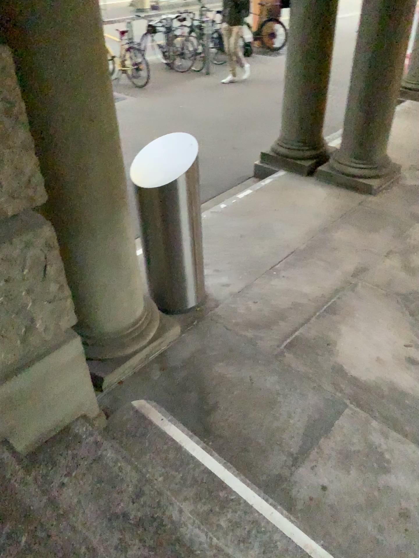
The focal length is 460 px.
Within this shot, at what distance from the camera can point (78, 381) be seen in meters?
1.90

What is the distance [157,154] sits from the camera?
254 centimetres

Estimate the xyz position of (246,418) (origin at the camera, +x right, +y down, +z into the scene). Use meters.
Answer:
(0.19, 0.73, 2.31)

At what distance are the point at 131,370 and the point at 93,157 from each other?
3.88 ft

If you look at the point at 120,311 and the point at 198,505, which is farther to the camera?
the point at 120,311

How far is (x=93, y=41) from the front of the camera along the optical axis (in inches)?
68.9

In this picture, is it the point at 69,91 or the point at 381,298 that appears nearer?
the point at 69,91

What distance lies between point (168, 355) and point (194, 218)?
2.65 ft

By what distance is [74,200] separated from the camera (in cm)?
201

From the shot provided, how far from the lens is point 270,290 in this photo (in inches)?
123

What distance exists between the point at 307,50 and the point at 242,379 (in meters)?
3.11

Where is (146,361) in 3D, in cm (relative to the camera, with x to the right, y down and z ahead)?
(-35, 50, 261)

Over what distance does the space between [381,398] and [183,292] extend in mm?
1261

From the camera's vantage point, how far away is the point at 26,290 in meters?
1.51

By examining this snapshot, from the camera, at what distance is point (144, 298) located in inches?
102

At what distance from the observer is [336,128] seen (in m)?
4.20

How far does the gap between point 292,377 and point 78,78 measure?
179cm

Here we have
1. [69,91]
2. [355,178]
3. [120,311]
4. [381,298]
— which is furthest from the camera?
[355,178]

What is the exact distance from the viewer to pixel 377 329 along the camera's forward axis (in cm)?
280

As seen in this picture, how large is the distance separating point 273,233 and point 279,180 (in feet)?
3.25

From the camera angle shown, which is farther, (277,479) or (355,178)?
(355,178)

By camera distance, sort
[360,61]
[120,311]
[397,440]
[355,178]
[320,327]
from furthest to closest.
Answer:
[355,178], [360,61], [320,327], [120,311], [397,440]

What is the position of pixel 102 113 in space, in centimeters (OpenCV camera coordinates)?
(-44, -66, 190)
